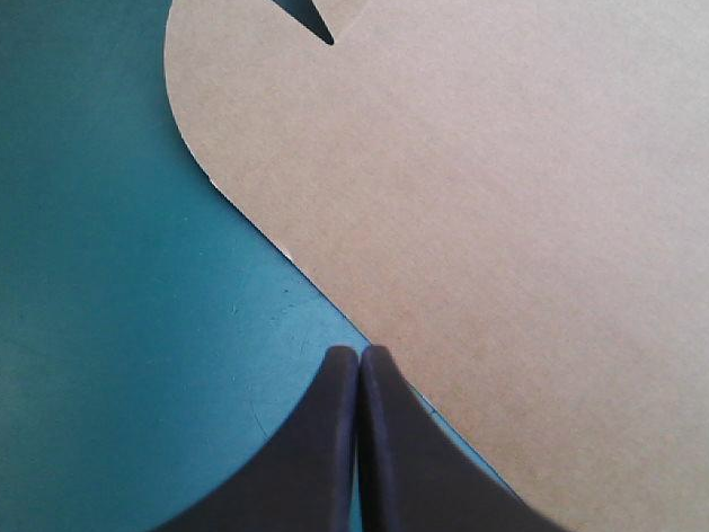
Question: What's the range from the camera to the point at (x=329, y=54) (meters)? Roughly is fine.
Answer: 0.32 m

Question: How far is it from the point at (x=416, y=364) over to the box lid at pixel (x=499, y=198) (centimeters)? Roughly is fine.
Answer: 10 cm

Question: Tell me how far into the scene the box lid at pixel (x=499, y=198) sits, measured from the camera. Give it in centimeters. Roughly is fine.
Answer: 29 cm

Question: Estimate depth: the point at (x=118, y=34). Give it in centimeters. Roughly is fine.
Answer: 33 cm

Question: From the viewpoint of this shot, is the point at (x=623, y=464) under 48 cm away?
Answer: yes

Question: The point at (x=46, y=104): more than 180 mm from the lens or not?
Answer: yes

